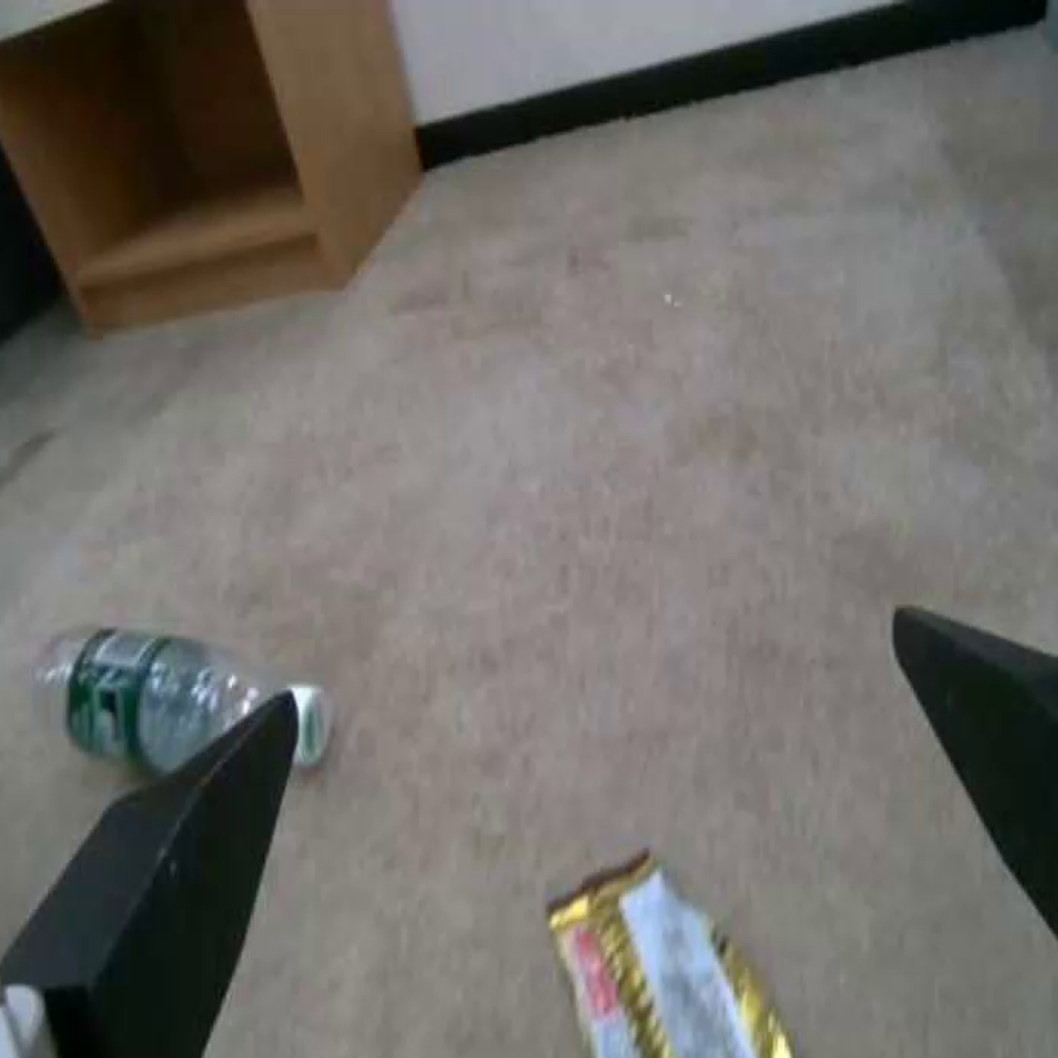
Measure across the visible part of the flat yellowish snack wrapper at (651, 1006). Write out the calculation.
True size ≈ 6.7 cm
Endpoints: (582, 1032), (749, 970)
Size in pixels = √((749 − 582)² + (1032 − 970)²) = 178 px
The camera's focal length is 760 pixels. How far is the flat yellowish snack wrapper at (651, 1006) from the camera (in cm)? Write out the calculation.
Depth = focal length × true size ÷ size in pixels = 760 × 6.7 ÷ 178 = 28.6 cm
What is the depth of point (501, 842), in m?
0.358
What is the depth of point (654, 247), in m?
0.748
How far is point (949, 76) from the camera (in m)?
0.851
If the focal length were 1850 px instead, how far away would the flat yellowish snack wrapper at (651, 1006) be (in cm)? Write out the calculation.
Depth = focal length × true size ÷ size in pixels = 1850 × 6.7 ÷ 178 = 69.6 cm
